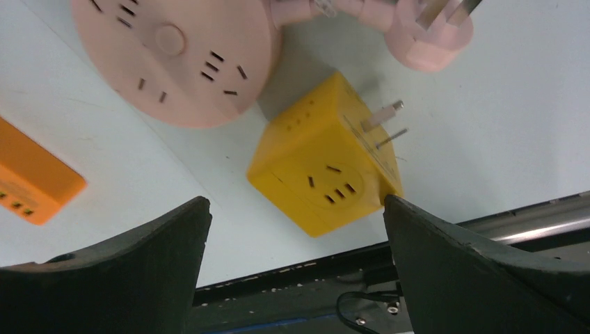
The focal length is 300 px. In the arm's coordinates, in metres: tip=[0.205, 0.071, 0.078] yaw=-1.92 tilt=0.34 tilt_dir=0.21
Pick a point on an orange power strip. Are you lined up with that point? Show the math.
Orange power strip: at (42, 184)
Spot straight below the gripper: (297, 198)
Offset right in the image ~ -0.208 m
Offset up in the image ~ -0.042 m, ignoring height (the point only appears above the landing spot because of the viewpoint)
Image right, in the arm's axes = (cos(yaw), sin(yaw)) = (cos(-1.92), sin(-1.92)) = (-0.342, -0.940)
Image up, in the arm's axes = (-sin(yaw), cos(yaw)) = (0.940, -0.342)
Move = offset right * image right + offset up * image up = -0.208 * (-0.342, -0.940) + (-0.042) * (0.940, -0.342) = (0.032, 0.210) m
Goal = tip + move = (0.205, 0.071) + (0.032, 0.210) = (0.237, 0.281) m
Length of the move = sqrt(0.032**2 + 0.210**2) = 0.212 m
Lined up (within 0.02 m)? 0.212 >= 0.02, so no
